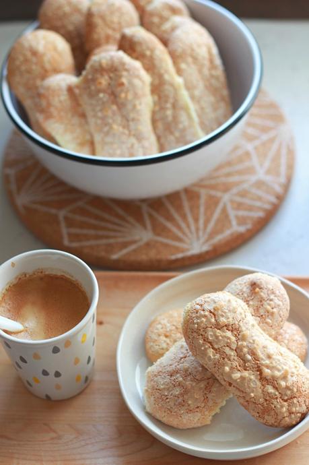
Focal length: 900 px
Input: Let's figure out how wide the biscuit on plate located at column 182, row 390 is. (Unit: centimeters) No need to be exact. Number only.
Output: 4
